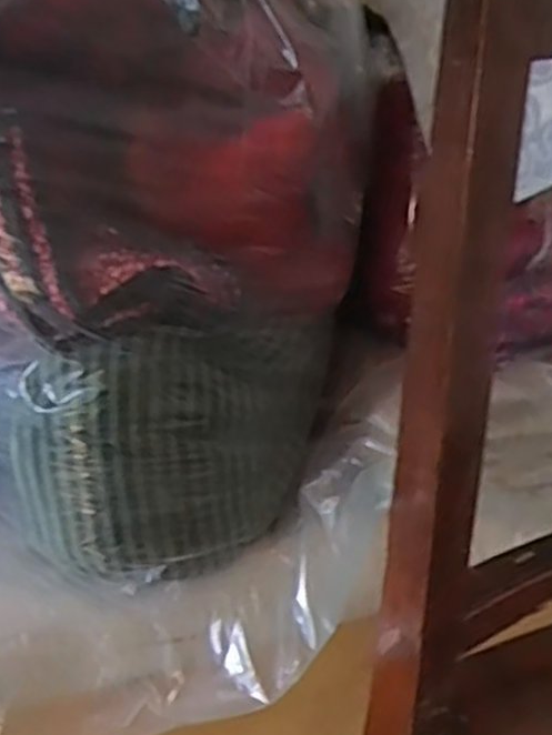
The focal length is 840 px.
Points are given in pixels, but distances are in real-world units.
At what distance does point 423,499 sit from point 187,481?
0.758 ft

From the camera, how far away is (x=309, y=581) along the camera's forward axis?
651 mm

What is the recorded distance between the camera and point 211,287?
24.11 inches

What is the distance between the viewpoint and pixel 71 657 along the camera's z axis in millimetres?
605

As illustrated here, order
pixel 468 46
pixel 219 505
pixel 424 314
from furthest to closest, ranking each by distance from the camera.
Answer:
pixel 219 505 > pixel 424 314 > pixel 468 46

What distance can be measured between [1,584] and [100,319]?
219mm

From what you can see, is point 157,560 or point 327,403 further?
point 327,403

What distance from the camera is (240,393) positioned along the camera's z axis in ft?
2.109

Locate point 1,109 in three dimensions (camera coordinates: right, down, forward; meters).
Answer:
(-0.176, -0.164, 0.548)

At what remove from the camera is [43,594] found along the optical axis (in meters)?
0.632

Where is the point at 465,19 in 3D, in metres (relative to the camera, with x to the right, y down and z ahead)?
(0.075, -0.137, 0.345)

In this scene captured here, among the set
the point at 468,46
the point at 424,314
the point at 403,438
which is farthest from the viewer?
the point at 403,438

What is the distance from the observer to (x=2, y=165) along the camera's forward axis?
0.546 metres

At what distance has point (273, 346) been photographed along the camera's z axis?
65.6cm

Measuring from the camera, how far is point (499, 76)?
345mm

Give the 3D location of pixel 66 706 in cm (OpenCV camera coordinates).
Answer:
(-15.7, 25.4, 60.7)

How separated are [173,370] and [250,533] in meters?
0.160

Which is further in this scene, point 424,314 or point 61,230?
point 61,230

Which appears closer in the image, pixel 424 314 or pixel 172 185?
pixel 424 314

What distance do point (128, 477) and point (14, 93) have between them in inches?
10.45

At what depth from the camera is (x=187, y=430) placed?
606 millimetres

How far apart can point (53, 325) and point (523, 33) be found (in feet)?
1.148

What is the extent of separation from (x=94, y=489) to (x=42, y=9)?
0.319 meters
